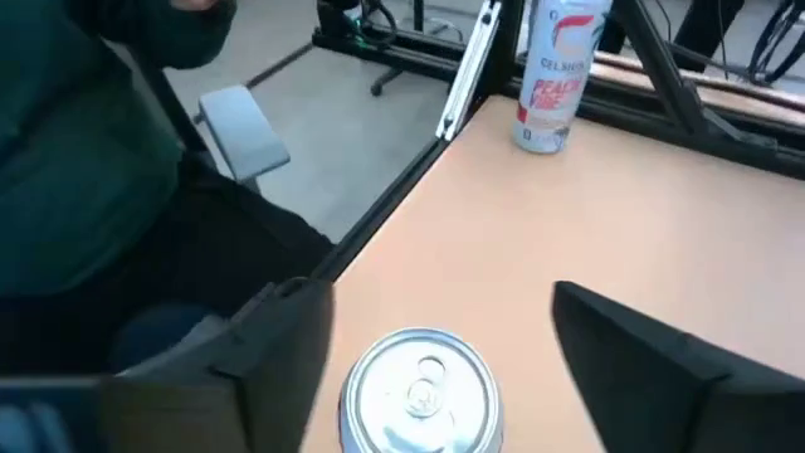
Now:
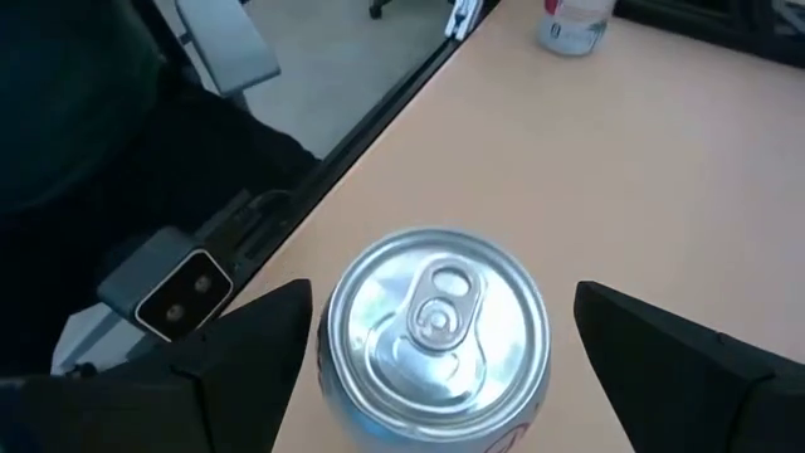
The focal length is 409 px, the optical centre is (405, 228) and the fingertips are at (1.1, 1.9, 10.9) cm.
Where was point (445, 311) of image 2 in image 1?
[427, 389]
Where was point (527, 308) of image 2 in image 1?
[484, 383]
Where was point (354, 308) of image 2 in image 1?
[364, 388]
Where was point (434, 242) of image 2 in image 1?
[420, 337]
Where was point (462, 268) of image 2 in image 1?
[438, 357]
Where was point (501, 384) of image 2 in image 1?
[467, 441]
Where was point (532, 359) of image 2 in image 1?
[487, 421]
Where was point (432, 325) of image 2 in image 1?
[418, 399]
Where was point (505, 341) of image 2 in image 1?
[467, 409]
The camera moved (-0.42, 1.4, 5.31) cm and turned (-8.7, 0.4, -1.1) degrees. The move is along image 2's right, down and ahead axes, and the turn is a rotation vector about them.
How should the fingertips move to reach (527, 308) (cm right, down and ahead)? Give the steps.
Same point in image 1: (484, 383)
Lens distortion: small
Corrected for the turn = (484, 383) rotated by (8.7, -0.4, 1.1) degrees = (475, 317)
Disparity in x = 475 − 527 = -52 px
Pixels from centre = 475 − 405 = 70 px
Depth = (focal length × move right − pixels from centre × move ahead) / disparity = (409 × (-0.42) − 70 × 5.31) / (-52) = (-171.78 − 371.7) / (-52) = -543.48 / (-52) = 10.5 cm
Right of the camera = (x − centre x) × depth / focal length = (527 − 405) × 10.5 / 409 = 3.1 cm
Down from the camera = (y − centre y) × depth / focal length = (308 − 228) × 10.5 / 409 = 2.1 cm
From the fingertips = (right, down, depth) − fingertips = (3.1, 2.1, 10.5) − (1.1, 1.9, 10.9) = (2.0, 0.2, -0.4) cm
Would closing now pinch that exact spot? maybe
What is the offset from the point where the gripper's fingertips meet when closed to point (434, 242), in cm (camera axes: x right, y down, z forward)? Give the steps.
Same point in image 1: (420, 337)
Lens distortion: small
Corrected for the turn = (420, 337) rotated by (8.7, -0.4, 1.1) degrees = (415, 273)
Disparity in y = 273 − 242 = 31 px
Pixels from centre = 273 − 228 = 45 px
Depth = (focal length × move down − pixels from centre × move ahead) / disparity = (409 × 1.4 − 45 × 5.31) / 31 = (572.6 − 238.95) / 31 = 333.65 / 31 = 10.8 cm
Right of the camera = (x − centre x) × depth / focal length = (434 − 405) × 10.8 / 409 = 0.8 cm
Down from the camera = (y − centre y) × depth / focal length = (242 − 228) × 10.8 / 409 = 0.4 cm
From the fingertips = (right, down, depth) − fingertips = (0.8, 0.4, 10.8) − (1.1, 1.9, 10.9) = (-0.3, -1.5, -0.1) cm
Would closing now pinch that exact spot? maybe
